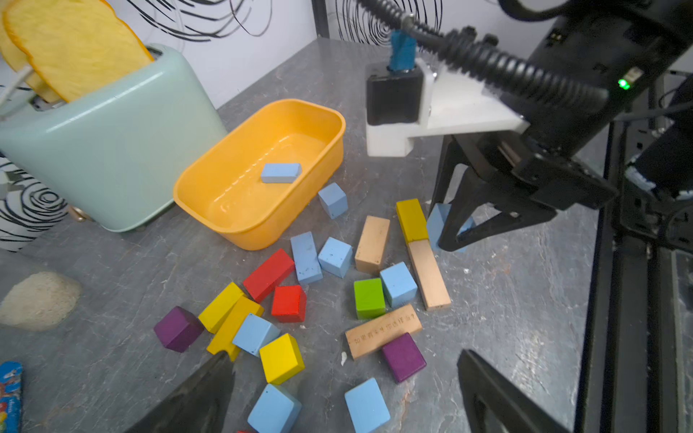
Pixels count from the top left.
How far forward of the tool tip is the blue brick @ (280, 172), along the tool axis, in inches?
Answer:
~12.3 inches
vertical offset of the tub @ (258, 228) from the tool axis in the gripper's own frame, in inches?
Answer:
Down: 2.0 inches
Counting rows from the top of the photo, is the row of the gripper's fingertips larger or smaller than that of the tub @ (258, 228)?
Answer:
Larger
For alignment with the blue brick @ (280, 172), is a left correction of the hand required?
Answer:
Yes
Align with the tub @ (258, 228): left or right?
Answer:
Left
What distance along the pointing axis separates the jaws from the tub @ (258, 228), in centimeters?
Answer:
~18.6 centimeters
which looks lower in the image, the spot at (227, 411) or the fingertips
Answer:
The spot at (227, 411)
